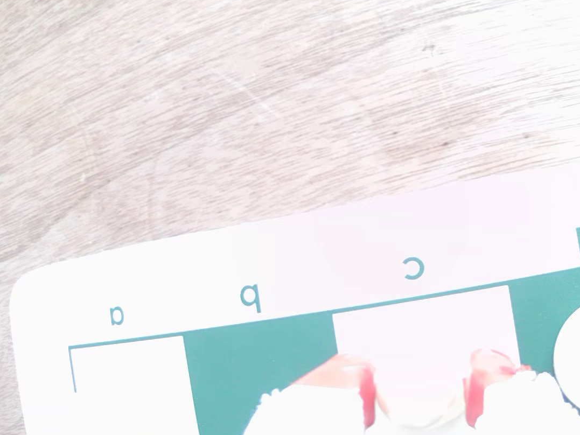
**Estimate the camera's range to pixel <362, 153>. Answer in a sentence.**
Relative to the camera, pixel <362, 153> sits at a depth of 14.7 cm.

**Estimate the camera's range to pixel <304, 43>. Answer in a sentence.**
Relative to the camera, pixel <304, 43> sits at a depth of 15.6 cm.

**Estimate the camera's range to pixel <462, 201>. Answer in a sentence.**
Relative to the camera, pixel <462, 201> sits at a depth of 13.7 cm.

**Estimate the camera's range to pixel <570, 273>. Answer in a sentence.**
Relative to the camera, pixel <570, 273> sits at a depth of 12.8 cm.

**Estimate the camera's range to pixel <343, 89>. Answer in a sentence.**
Relative to the camera, pixel <343, 89> sits at a depth of 15.1 cm.

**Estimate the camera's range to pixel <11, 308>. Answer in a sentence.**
Relative to the camera, pixel <11, 308> sits at a depth of 17.5 cm.

